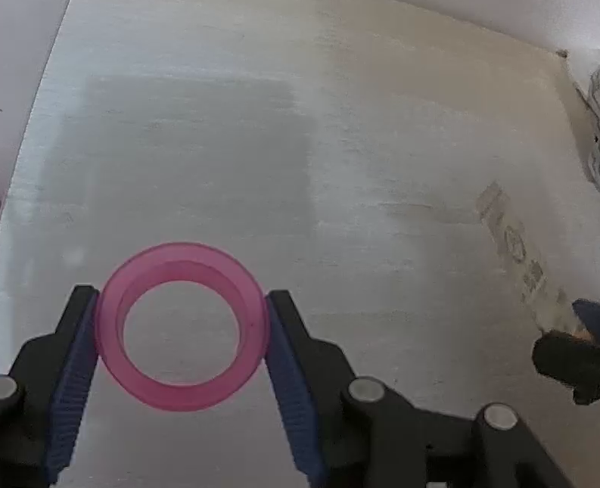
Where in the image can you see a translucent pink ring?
(137, 377)

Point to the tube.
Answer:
(519,256)

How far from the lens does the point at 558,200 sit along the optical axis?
29.6 cm

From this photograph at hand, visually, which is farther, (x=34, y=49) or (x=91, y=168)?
(x=34, y=49)

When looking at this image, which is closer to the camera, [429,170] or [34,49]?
[429,170]

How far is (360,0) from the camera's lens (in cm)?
31.7

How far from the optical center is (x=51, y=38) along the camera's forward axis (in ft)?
1.044

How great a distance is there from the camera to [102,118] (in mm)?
206

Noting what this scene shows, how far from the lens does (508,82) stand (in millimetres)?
336

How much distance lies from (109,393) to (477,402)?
17.0 cm

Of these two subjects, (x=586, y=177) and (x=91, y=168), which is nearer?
(x=91, y=168)

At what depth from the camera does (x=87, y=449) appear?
0.490 ft

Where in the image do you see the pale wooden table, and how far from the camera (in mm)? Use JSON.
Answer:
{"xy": [197, 89], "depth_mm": 232}

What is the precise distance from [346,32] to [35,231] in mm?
232

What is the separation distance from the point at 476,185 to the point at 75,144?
0.226 m

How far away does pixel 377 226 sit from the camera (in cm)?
23.3

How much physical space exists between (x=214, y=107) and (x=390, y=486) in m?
0.209

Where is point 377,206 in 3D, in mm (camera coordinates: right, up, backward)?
(40, 18, -238)

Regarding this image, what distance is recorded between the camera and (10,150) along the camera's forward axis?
43.9 cm

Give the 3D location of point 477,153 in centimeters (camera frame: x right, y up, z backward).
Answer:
(11.7, 5.4, -28.3)
